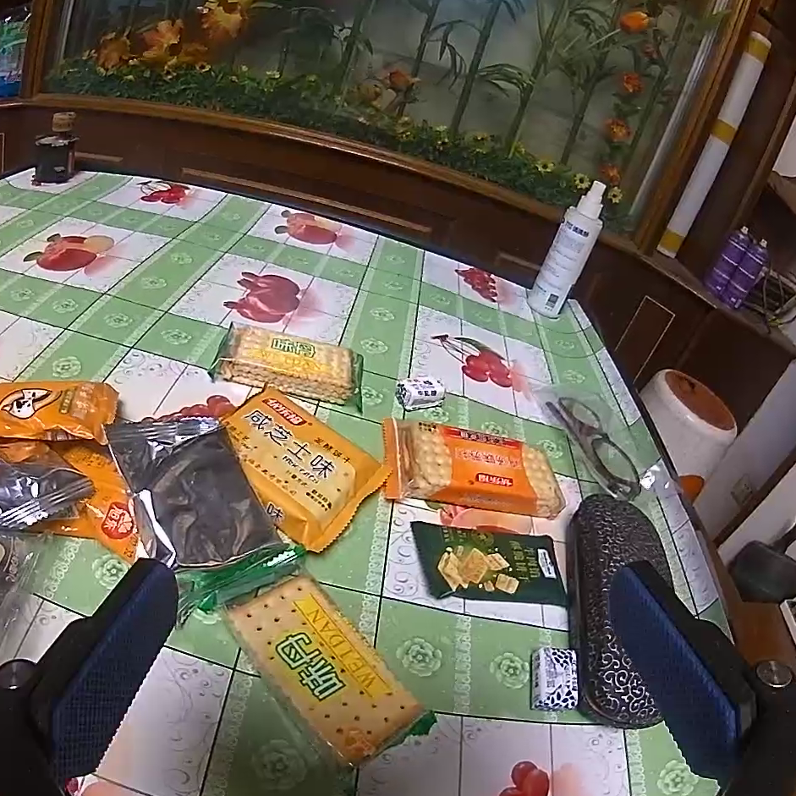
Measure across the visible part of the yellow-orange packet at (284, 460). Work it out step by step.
Real size ≈ 9.1 cm
Endpoints: (228, 415), (354, 515)
Size in pixels = √((354 - 228)² + (515 - 415)²) = 161 px
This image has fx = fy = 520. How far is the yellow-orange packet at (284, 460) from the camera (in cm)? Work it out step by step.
Depth = focal length × real size / size in pixels = 520 × 9.1 / 161 = 29.4 cm
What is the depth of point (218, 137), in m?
1.121
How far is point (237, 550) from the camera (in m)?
0.225
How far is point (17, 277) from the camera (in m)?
0.361
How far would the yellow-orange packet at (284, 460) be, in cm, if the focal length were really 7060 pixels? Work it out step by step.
Depth = focal length × real size / size in pixels = 7060 × 9.1 / 161 = 399.0 cm
